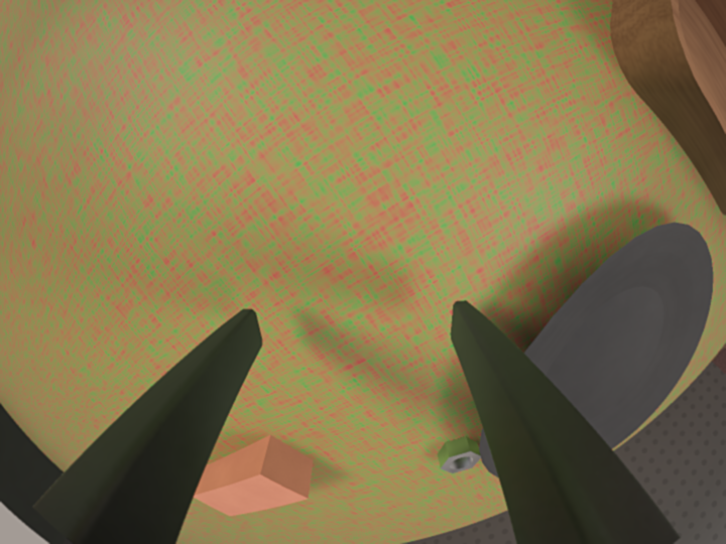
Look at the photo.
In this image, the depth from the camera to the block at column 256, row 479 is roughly 5.6 in.
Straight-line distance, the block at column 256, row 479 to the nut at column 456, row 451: 5.0 in.
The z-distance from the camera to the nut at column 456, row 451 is 6.5 in.
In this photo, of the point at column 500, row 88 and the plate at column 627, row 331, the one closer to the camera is the point at column 500, row 88.
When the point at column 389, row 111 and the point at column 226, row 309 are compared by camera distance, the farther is the point at column 226, row 309.
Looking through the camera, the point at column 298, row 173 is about 4.4 in away.
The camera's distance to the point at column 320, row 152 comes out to 4.2 in.
